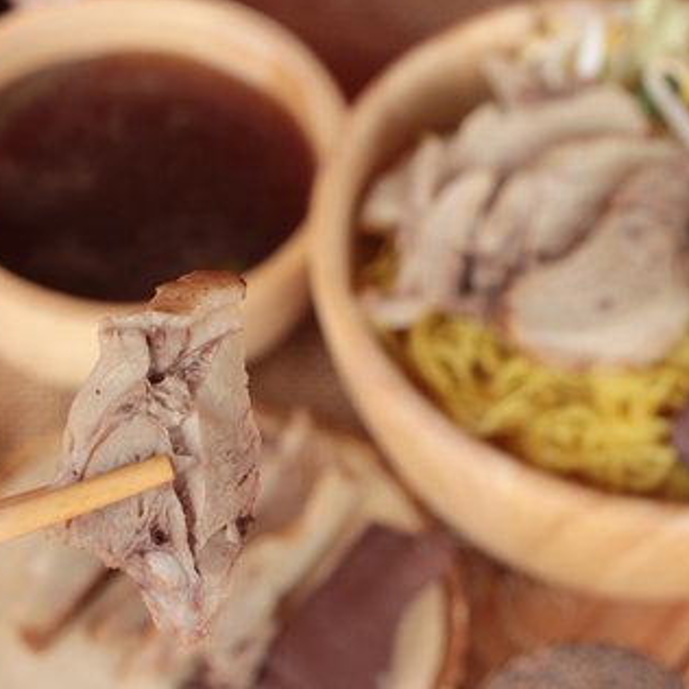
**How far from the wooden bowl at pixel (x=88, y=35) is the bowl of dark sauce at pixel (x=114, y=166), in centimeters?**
4.1 cm.

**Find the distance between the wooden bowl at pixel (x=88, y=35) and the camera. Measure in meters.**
0.551 m.

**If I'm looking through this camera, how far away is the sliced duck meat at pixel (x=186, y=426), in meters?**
0.367 m.

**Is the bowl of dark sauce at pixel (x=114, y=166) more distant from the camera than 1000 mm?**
No.

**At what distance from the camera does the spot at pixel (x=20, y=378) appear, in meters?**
0.529 m.

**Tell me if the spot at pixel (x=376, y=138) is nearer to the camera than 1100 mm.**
Yes.

